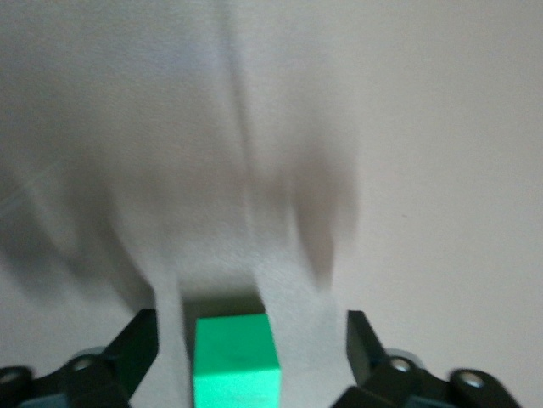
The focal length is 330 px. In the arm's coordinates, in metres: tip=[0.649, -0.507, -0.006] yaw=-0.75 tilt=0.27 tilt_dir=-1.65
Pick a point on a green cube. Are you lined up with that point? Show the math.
Green cube: pixel (235, 360)
Spot straight below the gripper: (253, 332)
Offset right in the image ≈ -0.010 m
Offset up in the image ≈ 0.010 m (measured in the arm's xy plane; from this camera angle, the point appears below the landing spot)
Image right, in the arm's axes = (cos(yaw), sin(yaw)) = (cos(-0.75), sin(-0.75)) = (0.732, -0.682)
Image up, in the arm's axes = (-sin(yaw), cos(yaw)) = (0.682, 0.732)
Move = offset right × image right + offset up × image up = -0.010 × (0.732, -0.682) + 0.010 × (0.682, 0.732) = (0.000, 0.014) m
New position = tip + move = (0.649, -0.507) + (0.000, 0.014) = (0.649, -0.493) m
Distance to move = √(0.000² + 0.014²) = 0.014 m
Lined up (within 0.02 m)? 0.014 < 0.02, so yes
